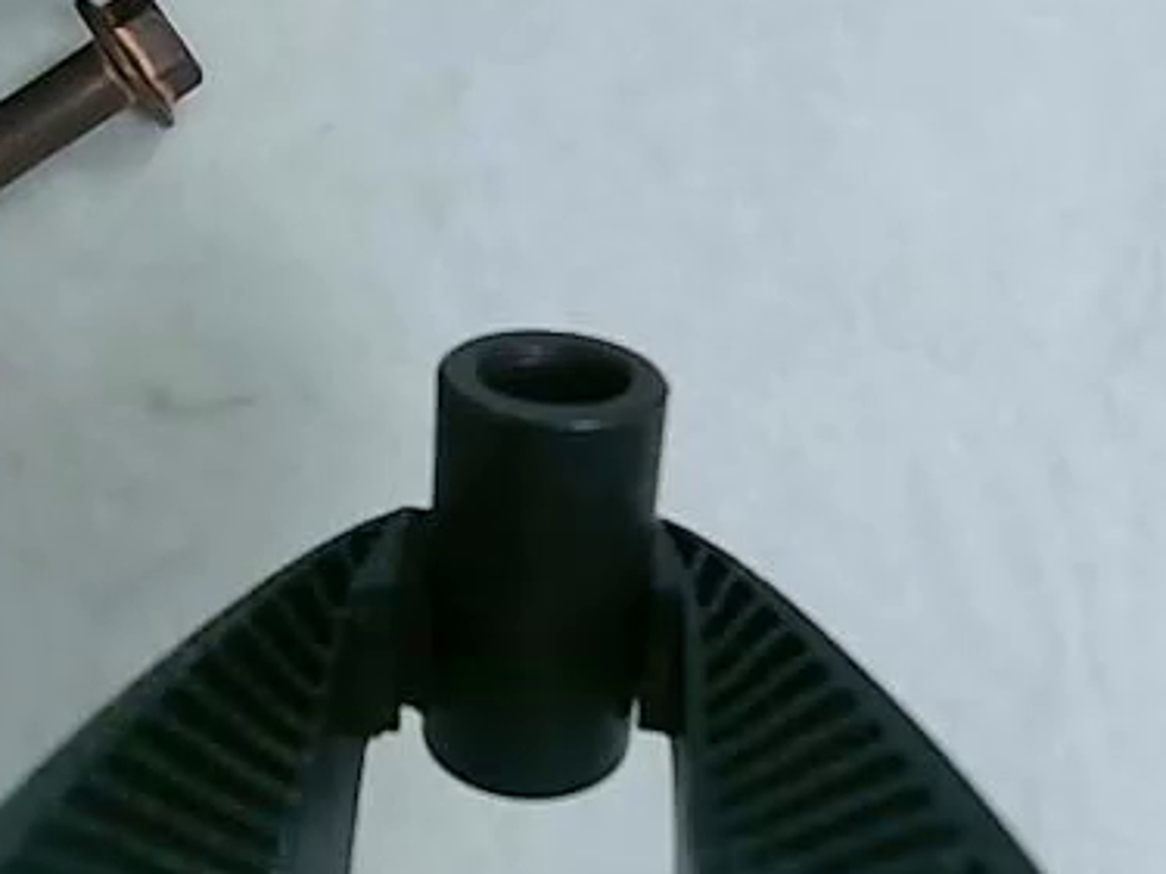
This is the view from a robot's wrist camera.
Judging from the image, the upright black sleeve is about 1.7 inches long.
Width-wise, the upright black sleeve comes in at 0.8 inches.
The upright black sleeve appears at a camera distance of 4.6 inches.
